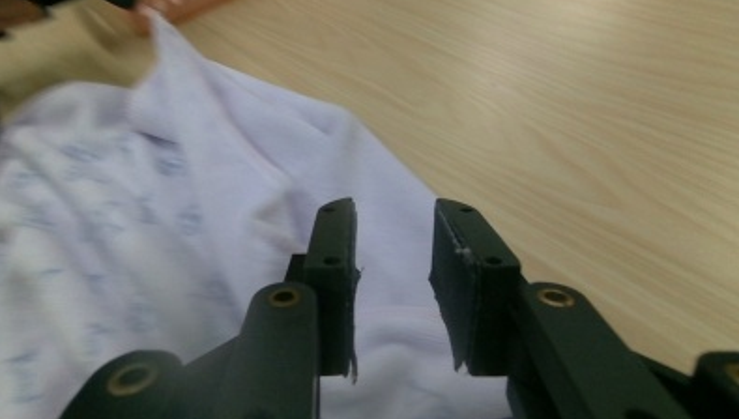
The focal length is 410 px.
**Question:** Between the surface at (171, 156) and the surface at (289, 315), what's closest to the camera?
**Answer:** The surface at (289, 315)

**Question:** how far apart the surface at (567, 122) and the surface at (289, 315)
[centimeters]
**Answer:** 22.2 cm

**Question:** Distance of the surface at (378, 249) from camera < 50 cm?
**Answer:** Yes

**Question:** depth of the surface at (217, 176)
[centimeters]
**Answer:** 21.2 cm

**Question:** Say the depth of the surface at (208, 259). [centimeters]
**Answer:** 19.6 cm

